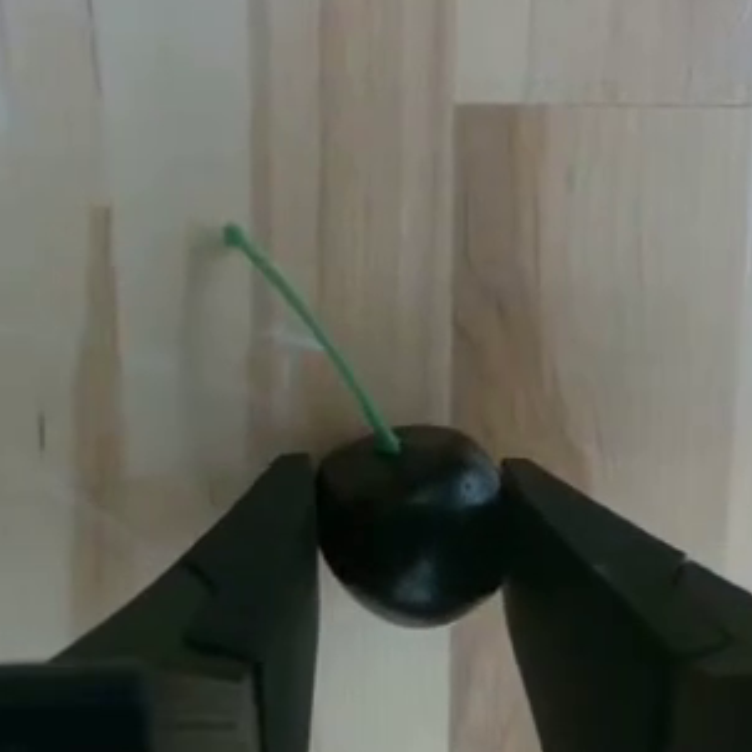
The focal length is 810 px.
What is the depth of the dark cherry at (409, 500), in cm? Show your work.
Real size: about 2.4 cm
Edges: (404, 426), (420, 625)
Size in pixels = sqrt((420 - 404)^2 + (625 - 426)^2) = 200 px
Distance = focal length * real size / size in pixels = 810 * 2.4 / 200 = 9.7 cm
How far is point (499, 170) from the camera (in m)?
0.112
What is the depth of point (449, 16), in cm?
10.7
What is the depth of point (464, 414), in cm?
11.7
